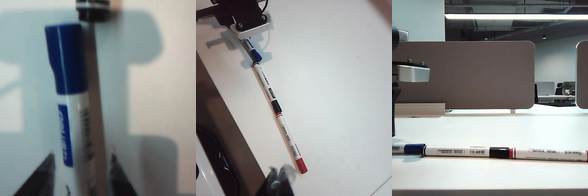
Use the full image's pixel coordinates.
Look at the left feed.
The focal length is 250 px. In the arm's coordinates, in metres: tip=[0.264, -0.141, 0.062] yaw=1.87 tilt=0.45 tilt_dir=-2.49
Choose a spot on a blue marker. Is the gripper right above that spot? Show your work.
Blue marker: at (70, 112)
Where the gripper would land: (96, 136)
Error right in the image ≈ -0.011 m
Error up in the image ≈ 0.013 m
Image right, in the arm's axes = (cos(yaw), sin(yaw)) = (cos(1.87), sin(1.87)) = (-0.295, 0.956)
Image up, in the arm's axes = (-sin(yaw), cos(yaw)) = (-0.956, -0.295)
Move = error right × image right + error up × image up = -0.011 × (-0.295, 0.956) + 0.013 × (-0.956, -0.295) = (-0.009, -0.014) m
Goal = tip + move = (0.264, -0.141) + (-0.009, -0.014) = (0.255, -0.155) m
Length of the move = √((-0.009)² + (-0.014)²) = 0.017 m
Lined up (within 0.02 m)? 0.017 < 0.02, so yes
